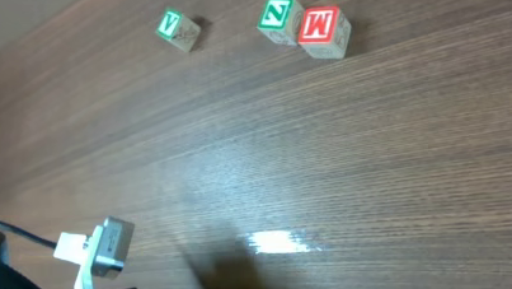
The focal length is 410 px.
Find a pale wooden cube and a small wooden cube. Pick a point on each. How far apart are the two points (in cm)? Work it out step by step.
Pale wooden cube: at (281, 17), depth ≈ 35.5 cm
Small wooden cube: at (325, 26), depth ≈ 33.0 cm
Difference across the image ≈ 3.9 cm
Depth difference = 35.5 - 33.0 = 2.5 cm
Straight-line distance = √(difference across the image² + depth difference²) = √(3.9² + 2.5²) = 4.6 cm
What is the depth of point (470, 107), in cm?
29.0
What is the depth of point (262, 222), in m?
0.370
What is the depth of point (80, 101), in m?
0.558
